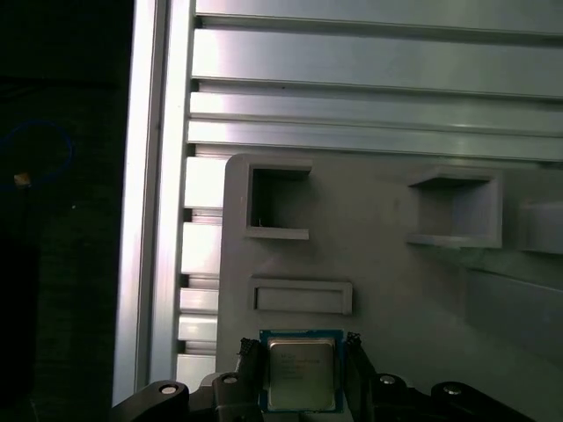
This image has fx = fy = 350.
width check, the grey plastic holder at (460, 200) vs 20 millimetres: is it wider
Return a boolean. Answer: true
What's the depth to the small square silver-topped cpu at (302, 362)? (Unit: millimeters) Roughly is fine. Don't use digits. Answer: one hundred forty-six millimetres
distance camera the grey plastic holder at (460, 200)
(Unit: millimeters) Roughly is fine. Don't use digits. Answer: one hundred ninety-six millimetres
